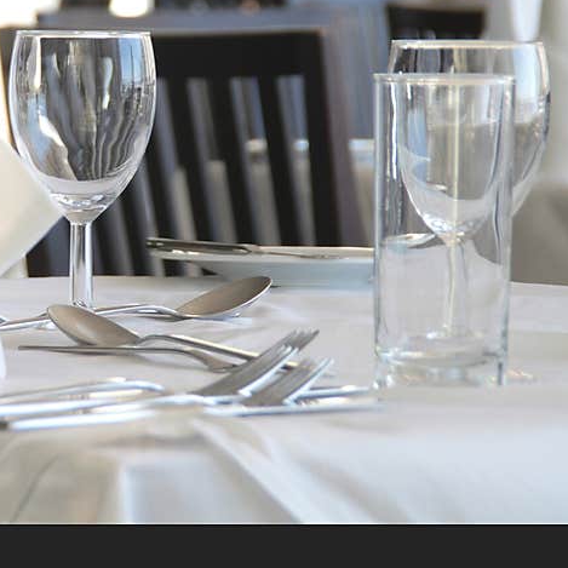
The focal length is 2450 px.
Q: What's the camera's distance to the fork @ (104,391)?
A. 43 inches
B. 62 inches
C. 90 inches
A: A.
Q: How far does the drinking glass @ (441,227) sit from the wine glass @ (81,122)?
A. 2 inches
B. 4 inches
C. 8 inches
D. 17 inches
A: C.
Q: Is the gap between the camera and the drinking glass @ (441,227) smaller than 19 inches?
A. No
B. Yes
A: A.
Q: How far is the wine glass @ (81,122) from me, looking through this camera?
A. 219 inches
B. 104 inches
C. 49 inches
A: C.
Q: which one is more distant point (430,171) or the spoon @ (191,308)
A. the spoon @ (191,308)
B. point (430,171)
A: A.
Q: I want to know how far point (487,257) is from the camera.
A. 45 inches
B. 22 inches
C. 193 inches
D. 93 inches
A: A.
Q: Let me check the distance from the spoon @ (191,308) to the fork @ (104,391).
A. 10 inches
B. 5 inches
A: A.
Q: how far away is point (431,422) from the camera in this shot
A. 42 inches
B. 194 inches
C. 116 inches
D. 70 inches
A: A.
